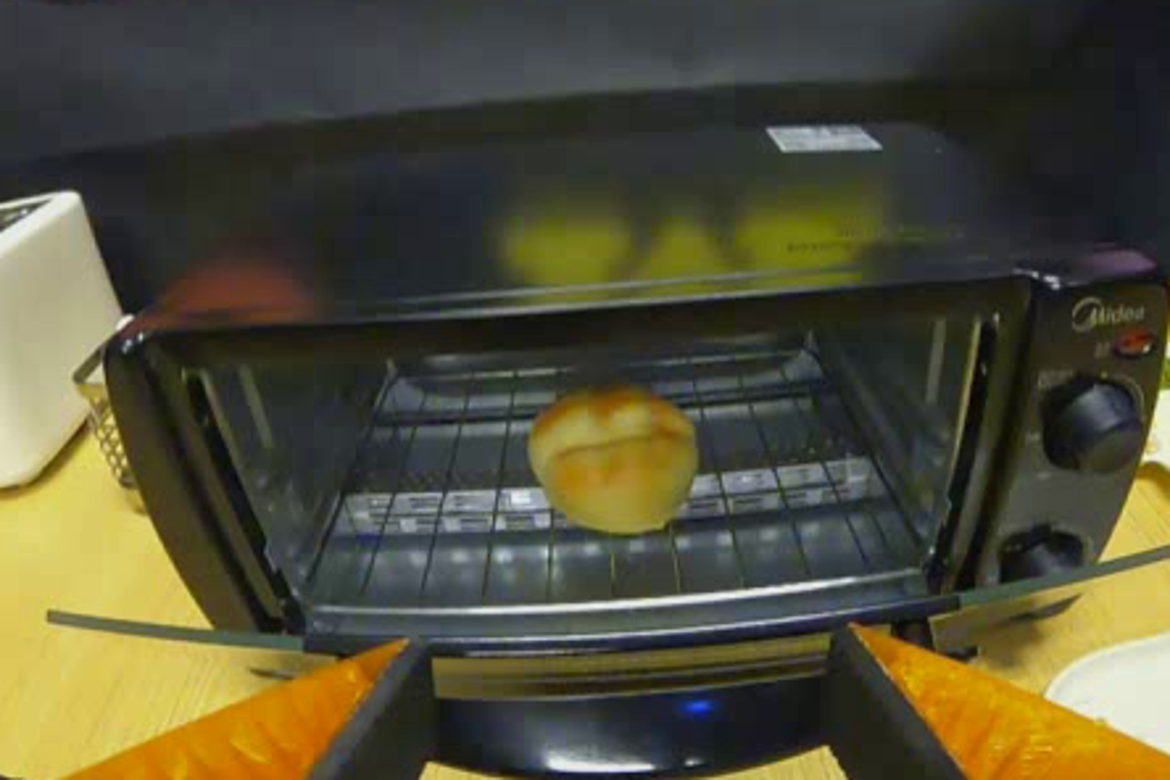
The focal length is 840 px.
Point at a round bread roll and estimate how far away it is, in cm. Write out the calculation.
Location: (610, 446)
Edges: (530, 459), (696, 459)
Apparent size = 696 - 530 = 166 px
Physical size: about 6.5 cm
Distance from the camera = focal length * physical size / apparent size = 840 * 6.5 / 166 = 32.9 cm
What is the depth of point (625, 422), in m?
0.32
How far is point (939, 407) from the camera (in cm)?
27.9
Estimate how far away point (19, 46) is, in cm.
52.1
